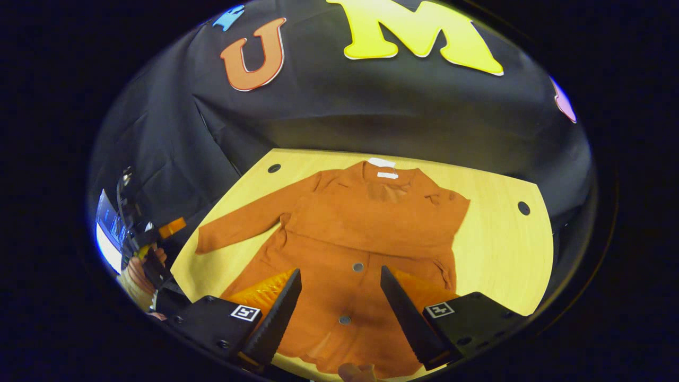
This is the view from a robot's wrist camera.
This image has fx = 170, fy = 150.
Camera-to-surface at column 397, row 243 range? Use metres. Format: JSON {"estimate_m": 0.299}
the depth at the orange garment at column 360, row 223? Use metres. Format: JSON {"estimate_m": 0.351}
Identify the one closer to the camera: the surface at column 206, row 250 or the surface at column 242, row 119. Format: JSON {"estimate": "surface at column 206, row 250"}
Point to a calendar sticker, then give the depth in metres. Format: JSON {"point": null, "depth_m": null}
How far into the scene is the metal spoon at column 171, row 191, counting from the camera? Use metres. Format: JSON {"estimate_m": null}
